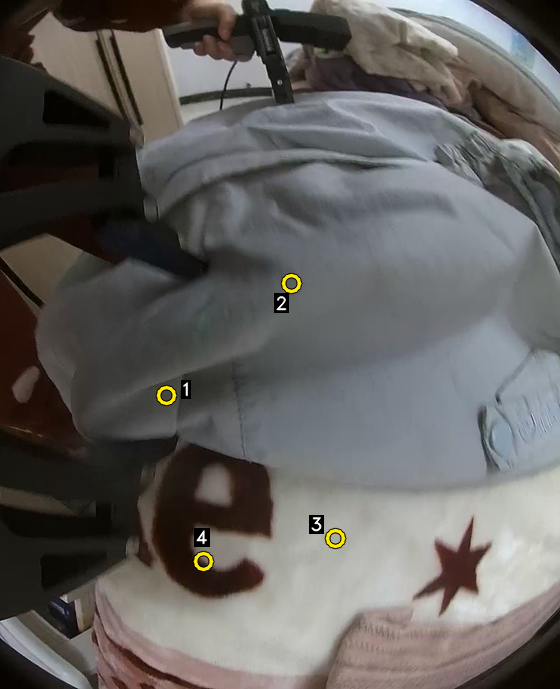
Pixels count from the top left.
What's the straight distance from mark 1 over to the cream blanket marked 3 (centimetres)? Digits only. 9.9
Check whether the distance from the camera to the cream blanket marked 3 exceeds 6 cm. Yes.
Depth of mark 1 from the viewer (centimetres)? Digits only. 9.0
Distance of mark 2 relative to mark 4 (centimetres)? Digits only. 13.1
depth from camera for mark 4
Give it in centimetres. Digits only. 8.9
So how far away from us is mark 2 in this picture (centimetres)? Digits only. 9.1
